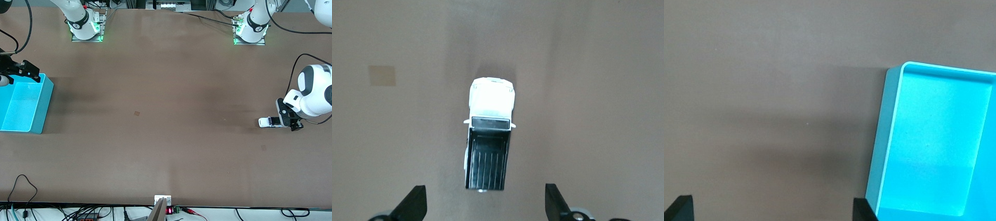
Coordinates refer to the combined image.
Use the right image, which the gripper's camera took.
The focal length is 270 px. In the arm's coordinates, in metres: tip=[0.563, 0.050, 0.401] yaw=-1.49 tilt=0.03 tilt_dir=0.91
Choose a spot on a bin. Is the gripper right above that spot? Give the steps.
Bin: at (882, 146)
Going straight down, the gripper lands at: (790, 115)
Offset right in the image ~ 0.173 m
Offset up in the image ~ -0.053 m
Image right, in the arm's axes = (cos(yaw), sin(yaw)) = (cos(-1.49), sin(-1.49)) = (0.081, -0.997)
Image up, in the arm's axes = (-sin(yaw), cos(yaw)) = (0.997, 0.081)
Move = offset right * image right + offset up * image up = 0.173 * (0.081, -0.997) + (-0.053) * (0.997, 0.081) = (-0.039, -0.177) m
Goal = tip + move = (0.563, 0.050) + (-0.039, -0.177) = (0.524, -0.127) m
Length of the move = sqrt((-0.039)**2 + (-0.177)**2) = 0.181 m
Lined up (within 0.02 m)? 0.181 >= 0.02, so no
